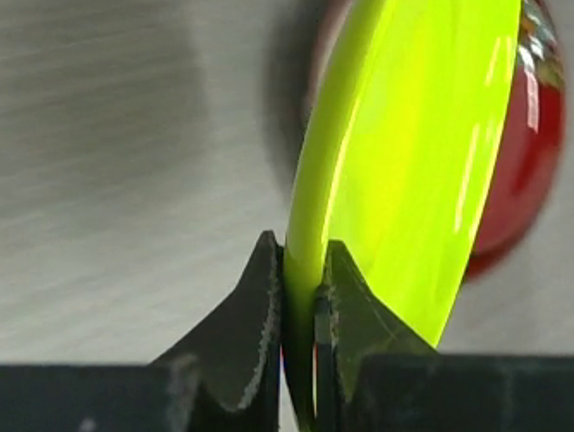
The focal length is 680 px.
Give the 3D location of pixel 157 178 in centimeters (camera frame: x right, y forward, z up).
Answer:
(-5.8, 30.4, 1.7)

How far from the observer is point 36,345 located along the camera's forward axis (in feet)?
0.940

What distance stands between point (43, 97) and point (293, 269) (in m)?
0.193

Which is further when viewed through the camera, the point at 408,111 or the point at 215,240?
the point at 215,240

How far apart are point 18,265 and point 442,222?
0.555 feet

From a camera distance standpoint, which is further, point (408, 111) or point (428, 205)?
point (428, 205)

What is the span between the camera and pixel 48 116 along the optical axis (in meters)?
0.275

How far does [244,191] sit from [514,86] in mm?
180

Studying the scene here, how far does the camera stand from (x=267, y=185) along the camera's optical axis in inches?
13.17

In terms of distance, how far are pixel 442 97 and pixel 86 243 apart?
166 mm

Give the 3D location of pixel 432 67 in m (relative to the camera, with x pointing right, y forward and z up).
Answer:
(0.042, 0.191, 0.043)

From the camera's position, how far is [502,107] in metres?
0.223

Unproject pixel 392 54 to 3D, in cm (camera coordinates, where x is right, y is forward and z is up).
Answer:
(2.7, 16.8, 4.1)

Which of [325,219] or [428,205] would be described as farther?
[428,205]

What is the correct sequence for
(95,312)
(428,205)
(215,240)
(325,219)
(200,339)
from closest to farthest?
(200,339), (325,219), (428,205), (95,312), (215,240)

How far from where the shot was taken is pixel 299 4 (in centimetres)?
33.0

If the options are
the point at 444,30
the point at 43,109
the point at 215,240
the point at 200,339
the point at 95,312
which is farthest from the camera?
the point at 215,240

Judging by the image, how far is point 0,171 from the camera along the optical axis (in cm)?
26.9

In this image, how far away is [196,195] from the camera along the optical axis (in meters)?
0.315

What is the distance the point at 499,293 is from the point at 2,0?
337mm

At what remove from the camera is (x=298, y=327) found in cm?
11.6

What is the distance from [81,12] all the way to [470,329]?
297 millimetres

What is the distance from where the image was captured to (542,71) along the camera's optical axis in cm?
39.7
